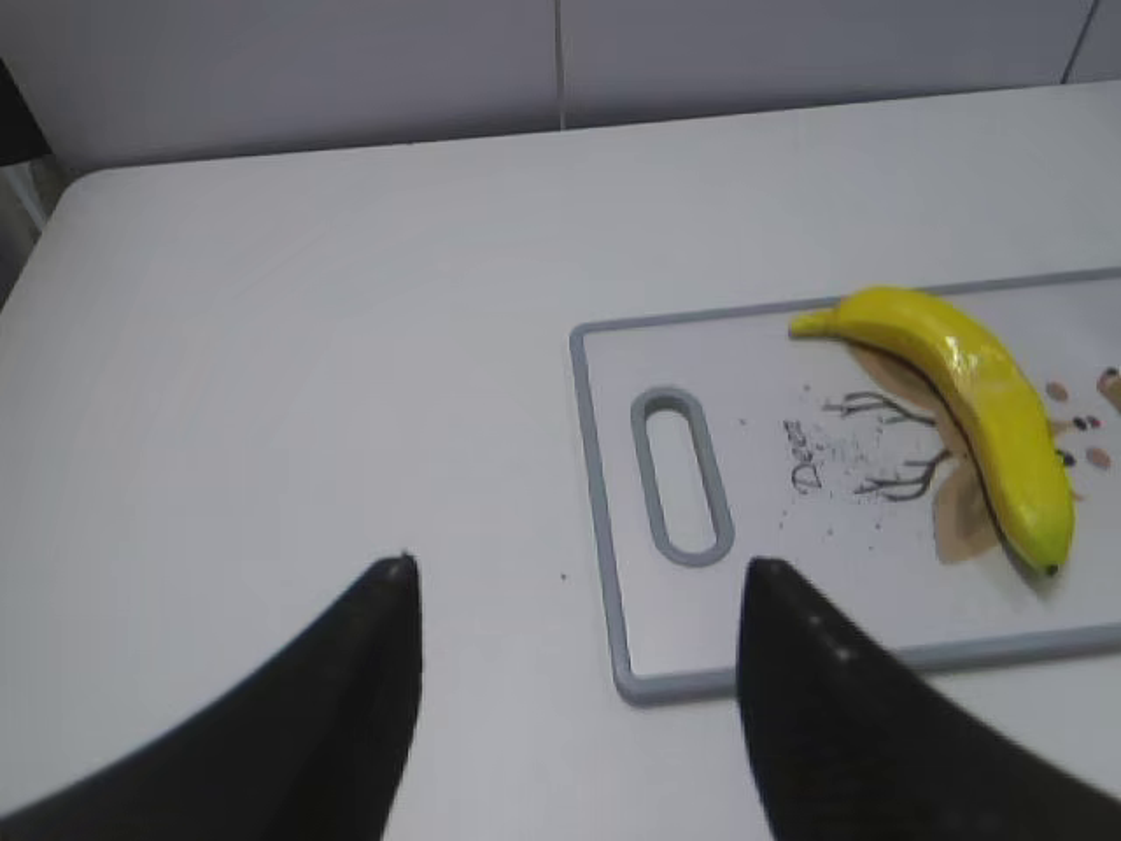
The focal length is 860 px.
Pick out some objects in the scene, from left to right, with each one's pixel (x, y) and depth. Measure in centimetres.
1. white cutting board: [797, 473], 45.0 cm
2. yellow banana: [1004, 421], 42.9 cm

